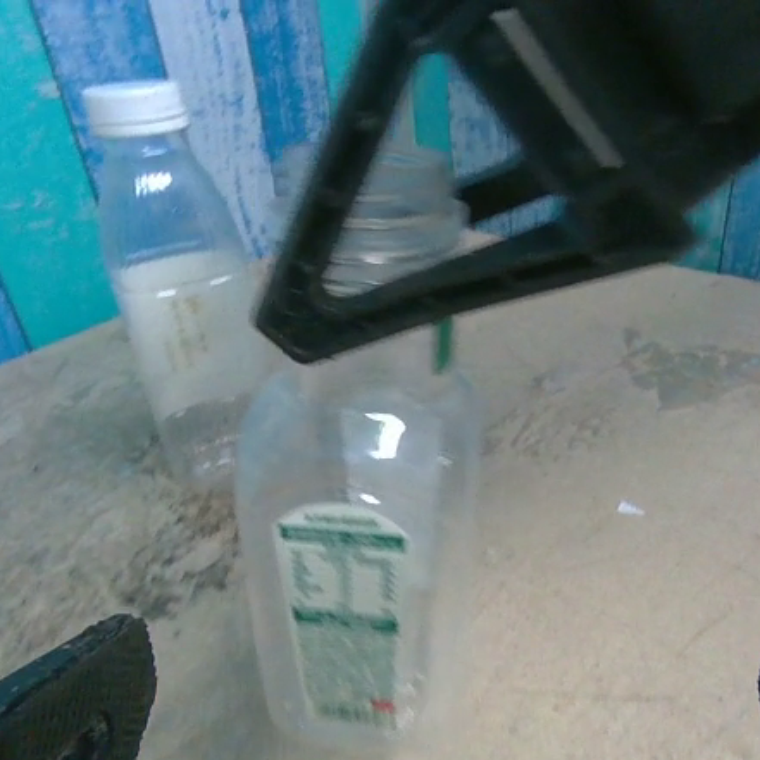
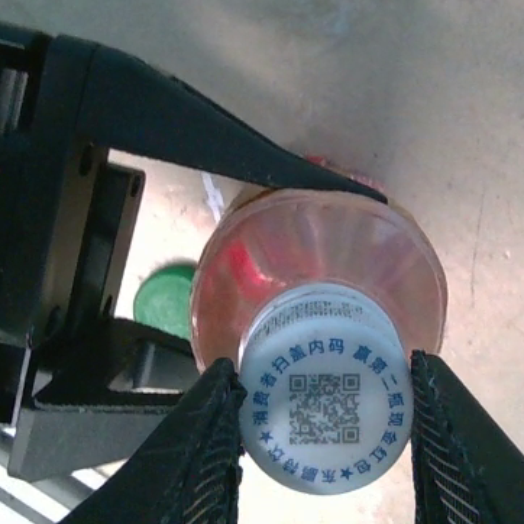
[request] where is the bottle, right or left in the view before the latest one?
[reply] Left.
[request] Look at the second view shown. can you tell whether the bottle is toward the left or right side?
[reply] Right.
